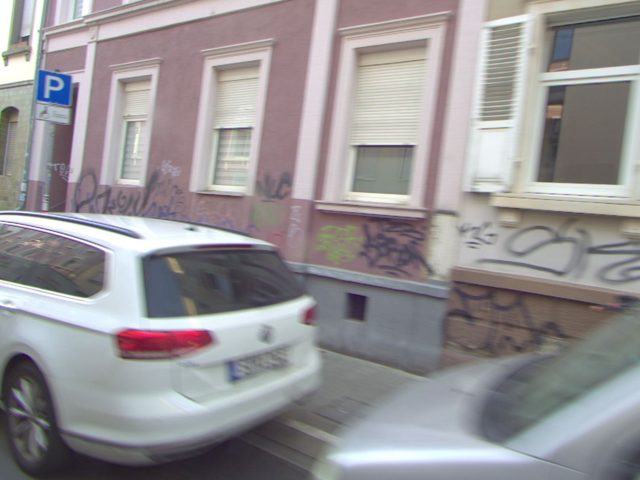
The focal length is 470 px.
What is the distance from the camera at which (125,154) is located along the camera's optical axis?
31.5 feet

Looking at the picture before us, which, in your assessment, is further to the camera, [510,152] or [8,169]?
[8,169]

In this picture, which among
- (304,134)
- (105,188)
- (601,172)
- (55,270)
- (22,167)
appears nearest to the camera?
(55,270)

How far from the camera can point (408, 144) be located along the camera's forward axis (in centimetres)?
578

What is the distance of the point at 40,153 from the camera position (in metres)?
11.1

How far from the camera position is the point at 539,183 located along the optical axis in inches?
191

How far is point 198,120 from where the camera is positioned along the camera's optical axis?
25.7 feet

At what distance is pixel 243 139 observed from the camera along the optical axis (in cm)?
766

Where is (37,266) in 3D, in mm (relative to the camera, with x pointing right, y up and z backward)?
(-1759, -165, -3067)

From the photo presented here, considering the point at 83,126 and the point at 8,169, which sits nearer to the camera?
the point at 83,126

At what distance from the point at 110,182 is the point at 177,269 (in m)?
7.56

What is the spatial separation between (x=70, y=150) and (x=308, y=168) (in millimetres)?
7783

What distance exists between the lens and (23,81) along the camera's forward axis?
11867 mm

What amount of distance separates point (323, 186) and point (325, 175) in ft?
0.51

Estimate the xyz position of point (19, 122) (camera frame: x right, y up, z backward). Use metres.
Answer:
(-7.09, 2.67, -11.77)

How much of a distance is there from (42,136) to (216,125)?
18.5 ft

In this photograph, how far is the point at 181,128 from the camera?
8134 millimetres

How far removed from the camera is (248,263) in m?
3.19

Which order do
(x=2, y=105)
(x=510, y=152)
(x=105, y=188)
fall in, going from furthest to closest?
1. (x=2, y=105)
2. (x=105, y=188)
3. (x=510, y=152)

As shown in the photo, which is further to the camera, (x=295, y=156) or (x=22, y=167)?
(x=22, y=167)

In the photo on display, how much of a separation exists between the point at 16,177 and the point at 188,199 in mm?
6266

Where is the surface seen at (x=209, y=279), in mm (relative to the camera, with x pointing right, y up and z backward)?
(-661, -230, -2869)

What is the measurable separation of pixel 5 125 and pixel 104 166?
5.01 meters
